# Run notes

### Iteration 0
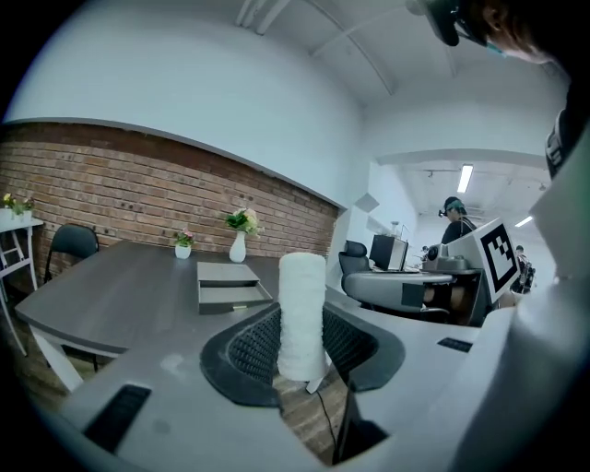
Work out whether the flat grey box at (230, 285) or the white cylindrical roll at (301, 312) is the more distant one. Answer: The flat grey box.

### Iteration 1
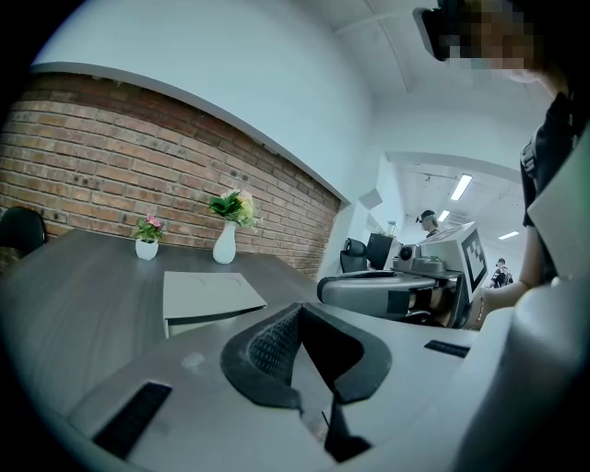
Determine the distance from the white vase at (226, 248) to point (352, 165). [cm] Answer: About 132.2 centimeters.
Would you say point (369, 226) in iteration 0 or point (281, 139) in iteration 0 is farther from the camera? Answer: Point (369, 226) in iteration 0.
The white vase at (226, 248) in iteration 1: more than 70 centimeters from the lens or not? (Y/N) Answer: N.
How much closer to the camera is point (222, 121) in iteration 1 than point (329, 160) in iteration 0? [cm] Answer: 72.7 centimeters.
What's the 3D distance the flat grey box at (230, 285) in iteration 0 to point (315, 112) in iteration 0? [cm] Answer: About 154.4 centimeters.
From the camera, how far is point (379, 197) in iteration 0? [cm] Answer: About 154.6 centimeters.
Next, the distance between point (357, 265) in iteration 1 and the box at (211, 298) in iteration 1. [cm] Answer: About 128.0 centimeters.
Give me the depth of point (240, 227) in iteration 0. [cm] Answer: About 79.4 centimeters.
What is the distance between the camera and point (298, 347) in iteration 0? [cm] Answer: About 8.0 centimeters.
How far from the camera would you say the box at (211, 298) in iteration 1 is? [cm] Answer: About 28.1 centimeters.
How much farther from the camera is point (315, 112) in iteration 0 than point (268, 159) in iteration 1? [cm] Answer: 27.9 centimeters.
